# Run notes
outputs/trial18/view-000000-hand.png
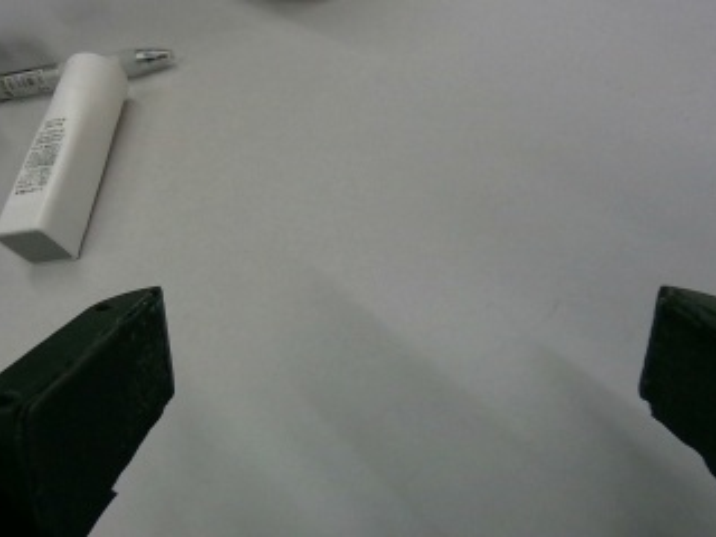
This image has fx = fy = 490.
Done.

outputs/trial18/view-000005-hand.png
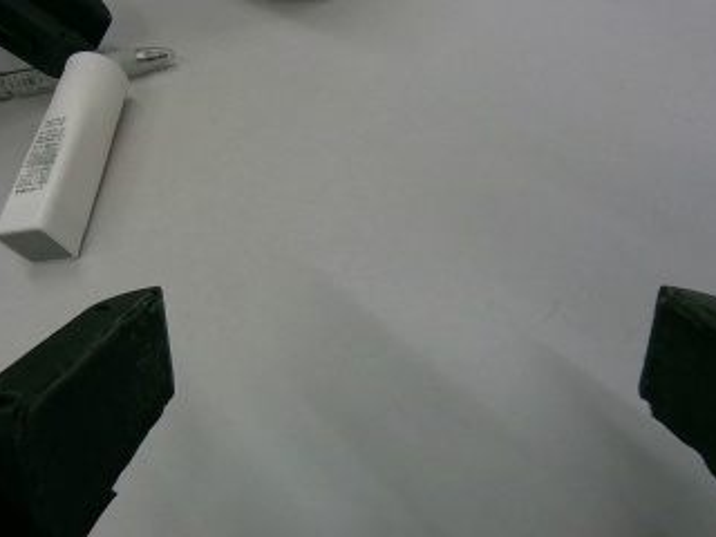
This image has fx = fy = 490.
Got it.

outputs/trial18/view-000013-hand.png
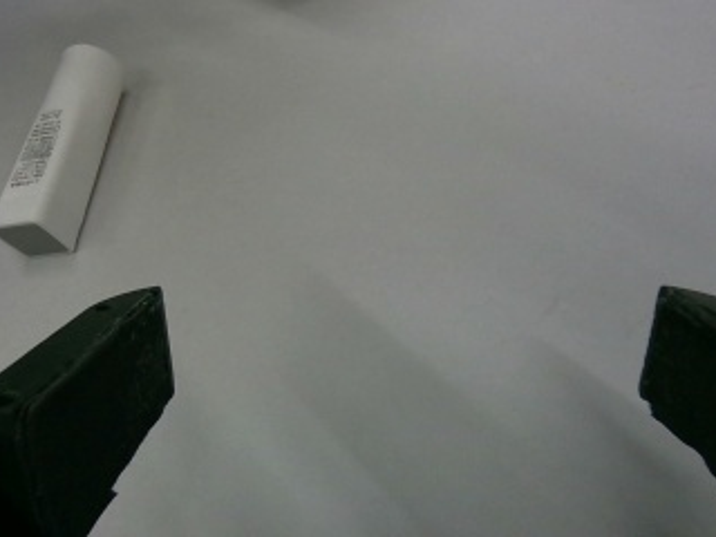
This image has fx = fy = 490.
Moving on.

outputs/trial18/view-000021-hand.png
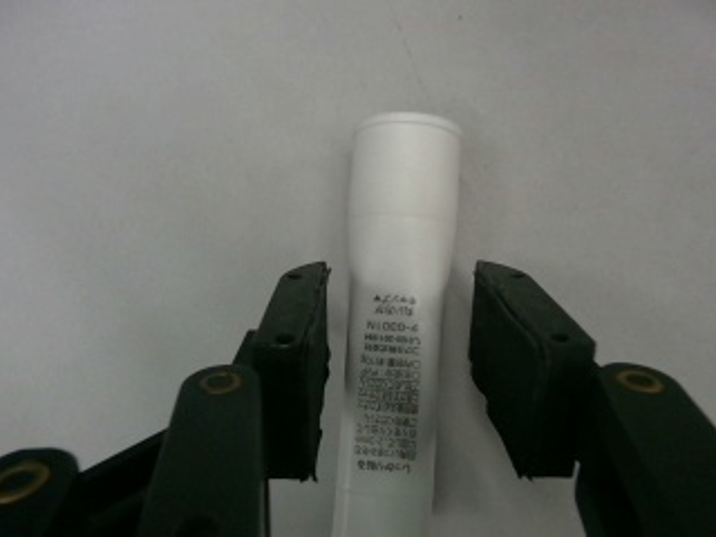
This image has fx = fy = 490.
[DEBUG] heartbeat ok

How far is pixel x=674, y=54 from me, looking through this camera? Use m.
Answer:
~0.120m
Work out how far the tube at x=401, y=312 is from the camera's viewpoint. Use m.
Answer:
~0.097m
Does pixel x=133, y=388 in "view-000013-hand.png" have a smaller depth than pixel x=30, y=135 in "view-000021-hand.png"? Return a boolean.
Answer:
true
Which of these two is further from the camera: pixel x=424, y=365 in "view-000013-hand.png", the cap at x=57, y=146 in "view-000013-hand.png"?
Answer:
the cap at x=57, y=146 in "view-000013-hand.png"
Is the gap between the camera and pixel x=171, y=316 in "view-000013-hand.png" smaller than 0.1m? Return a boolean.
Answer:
false
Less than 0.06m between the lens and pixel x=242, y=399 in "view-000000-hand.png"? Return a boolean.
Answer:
false
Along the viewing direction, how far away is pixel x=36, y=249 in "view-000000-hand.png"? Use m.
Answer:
~0.165m
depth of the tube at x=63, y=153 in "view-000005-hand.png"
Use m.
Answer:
~0.172m
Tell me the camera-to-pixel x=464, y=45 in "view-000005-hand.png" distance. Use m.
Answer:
~0.195m
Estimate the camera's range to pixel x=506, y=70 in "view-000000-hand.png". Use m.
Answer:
~0.183m
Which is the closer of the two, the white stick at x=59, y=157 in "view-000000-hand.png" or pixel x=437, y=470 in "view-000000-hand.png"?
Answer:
pixel x=437, y=470 in "view-000000-hand.png"
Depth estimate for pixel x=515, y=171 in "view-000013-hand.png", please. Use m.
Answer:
~0.154m
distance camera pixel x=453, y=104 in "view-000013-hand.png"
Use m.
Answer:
~0.175m
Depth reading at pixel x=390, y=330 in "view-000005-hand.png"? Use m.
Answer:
~0.135m
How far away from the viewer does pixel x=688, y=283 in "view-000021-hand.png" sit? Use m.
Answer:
~0.114m
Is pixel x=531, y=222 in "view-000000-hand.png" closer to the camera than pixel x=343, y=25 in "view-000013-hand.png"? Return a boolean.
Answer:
true
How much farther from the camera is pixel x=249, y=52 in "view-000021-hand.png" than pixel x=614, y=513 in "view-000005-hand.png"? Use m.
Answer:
0.026m
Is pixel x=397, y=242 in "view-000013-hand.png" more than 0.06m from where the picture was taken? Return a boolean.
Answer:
true
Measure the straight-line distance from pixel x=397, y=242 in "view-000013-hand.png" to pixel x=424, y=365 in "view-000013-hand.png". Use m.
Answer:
~0.040m
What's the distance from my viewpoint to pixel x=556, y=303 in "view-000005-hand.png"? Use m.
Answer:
~0.130m
